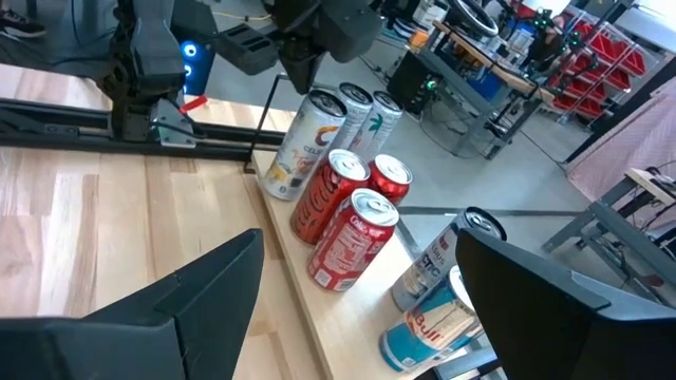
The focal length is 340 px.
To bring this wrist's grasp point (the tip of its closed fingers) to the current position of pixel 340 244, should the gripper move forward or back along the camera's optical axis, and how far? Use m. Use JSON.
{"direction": "forward", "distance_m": 0.261}

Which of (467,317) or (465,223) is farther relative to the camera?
(465,223)

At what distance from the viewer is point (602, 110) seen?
5434mm

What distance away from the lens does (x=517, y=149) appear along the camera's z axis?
4.204 meters

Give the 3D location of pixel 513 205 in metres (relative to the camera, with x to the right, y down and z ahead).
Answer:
(1.549, 0.167, 2.973)

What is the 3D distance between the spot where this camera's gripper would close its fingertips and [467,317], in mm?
247

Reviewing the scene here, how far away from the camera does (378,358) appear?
379mm

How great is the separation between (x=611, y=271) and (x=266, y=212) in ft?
10.604

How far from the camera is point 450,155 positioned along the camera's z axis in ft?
10.417

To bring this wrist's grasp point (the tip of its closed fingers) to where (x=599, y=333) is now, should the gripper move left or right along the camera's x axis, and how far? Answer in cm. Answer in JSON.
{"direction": "right", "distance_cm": 3.4}

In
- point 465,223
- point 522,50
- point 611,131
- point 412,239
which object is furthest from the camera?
point 611,131

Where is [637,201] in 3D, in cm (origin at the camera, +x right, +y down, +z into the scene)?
(228.1, 11.4, 256.8)

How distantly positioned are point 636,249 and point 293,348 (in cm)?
269.0

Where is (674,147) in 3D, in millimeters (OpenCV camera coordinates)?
(3412, -389, 3429)

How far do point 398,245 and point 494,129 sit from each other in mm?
3381

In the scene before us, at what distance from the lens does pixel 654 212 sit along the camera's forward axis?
8.741 feet

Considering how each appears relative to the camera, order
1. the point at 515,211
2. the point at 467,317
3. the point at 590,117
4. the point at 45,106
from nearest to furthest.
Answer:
the point at 467,317
the point at 45,106
the point at 515,211
the point at 590,117

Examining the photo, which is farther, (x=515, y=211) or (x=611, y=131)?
(x=611, y=131)

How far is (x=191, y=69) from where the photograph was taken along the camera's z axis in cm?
182.4

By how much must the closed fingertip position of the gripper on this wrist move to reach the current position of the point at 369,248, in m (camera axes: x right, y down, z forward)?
(0.025, 0.048, 0.255)

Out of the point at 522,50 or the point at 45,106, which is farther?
the point at 522,50

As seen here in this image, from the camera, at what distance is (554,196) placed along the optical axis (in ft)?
11.574

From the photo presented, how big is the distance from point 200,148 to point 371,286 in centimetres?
33.8

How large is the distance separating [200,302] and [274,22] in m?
0.333

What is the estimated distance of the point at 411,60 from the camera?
3.432 meters

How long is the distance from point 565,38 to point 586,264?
1924mm

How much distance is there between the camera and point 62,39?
1859 mm
